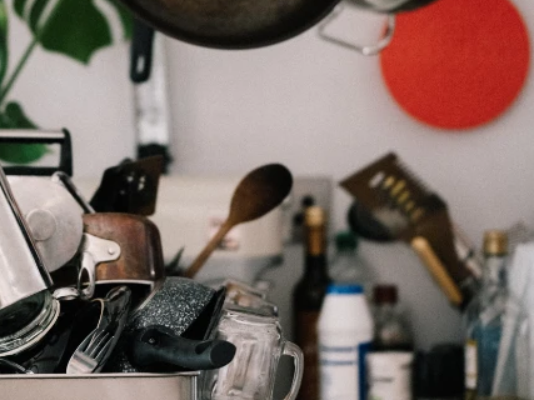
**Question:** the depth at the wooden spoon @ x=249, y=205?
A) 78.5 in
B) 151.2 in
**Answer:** A)

